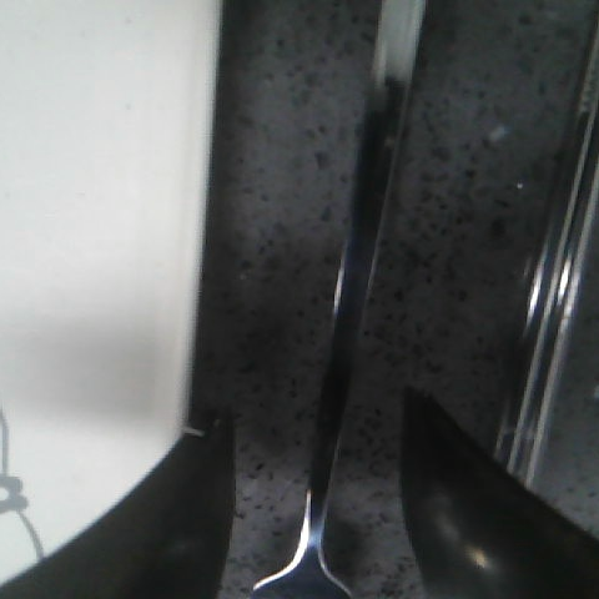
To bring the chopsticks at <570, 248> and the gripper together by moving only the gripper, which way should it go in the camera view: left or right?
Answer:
right
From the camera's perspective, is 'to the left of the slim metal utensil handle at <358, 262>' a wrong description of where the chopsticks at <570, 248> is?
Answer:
yes
